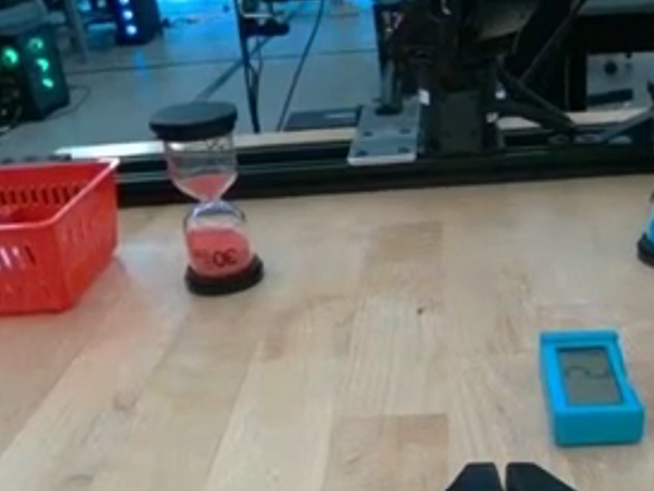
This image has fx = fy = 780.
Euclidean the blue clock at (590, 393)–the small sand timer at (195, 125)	0.25 metres
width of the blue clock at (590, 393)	0.03 metres
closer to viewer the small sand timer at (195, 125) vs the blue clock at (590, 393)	the blue clock
